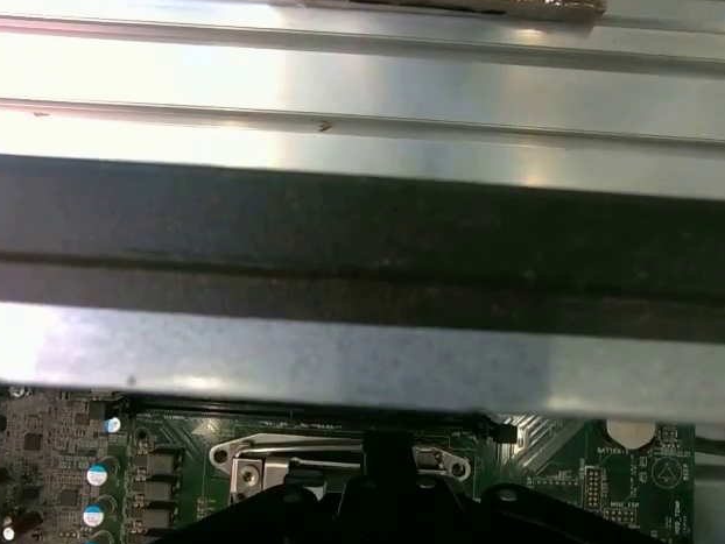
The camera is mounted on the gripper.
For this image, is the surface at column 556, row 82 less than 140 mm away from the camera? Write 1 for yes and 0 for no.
0
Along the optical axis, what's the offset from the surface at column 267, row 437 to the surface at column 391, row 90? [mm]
38
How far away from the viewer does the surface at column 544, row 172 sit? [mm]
218
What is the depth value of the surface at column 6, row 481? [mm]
178
